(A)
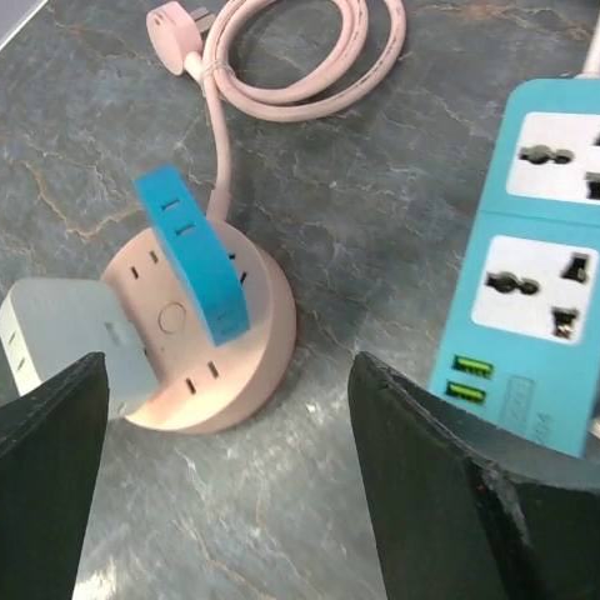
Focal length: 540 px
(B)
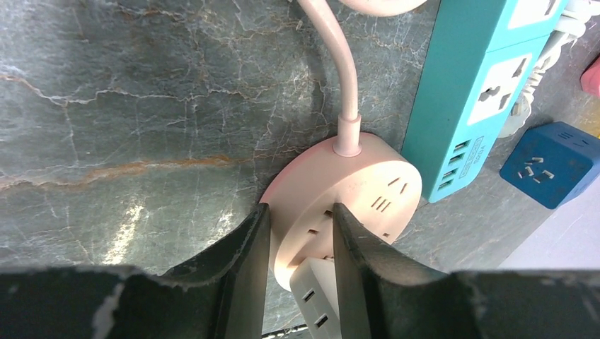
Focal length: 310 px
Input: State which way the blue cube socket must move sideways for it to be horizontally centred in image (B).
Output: left
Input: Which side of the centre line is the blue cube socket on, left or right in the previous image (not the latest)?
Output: left
